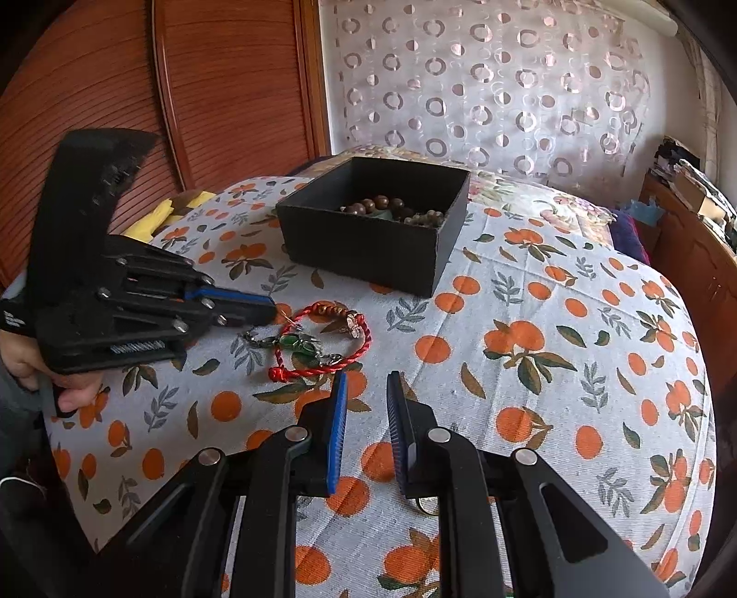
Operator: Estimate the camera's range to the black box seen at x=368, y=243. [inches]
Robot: 7.3 in.
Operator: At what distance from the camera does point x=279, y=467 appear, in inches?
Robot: 2.5 in.
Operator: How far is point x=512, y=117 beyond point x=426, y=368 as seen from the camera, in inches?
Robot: 47.8 in.
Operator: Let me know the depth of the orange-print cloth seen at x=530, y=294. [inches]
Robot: 7.6 in.
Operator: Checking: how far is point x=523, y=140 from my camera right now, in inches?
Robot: 57.0 in.
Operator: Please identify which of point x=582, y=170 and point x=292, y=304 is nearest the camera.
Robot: Point x=292, y=304.
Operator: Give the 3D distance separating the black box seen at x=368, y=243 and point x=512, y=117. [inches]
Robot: 77.1 in.
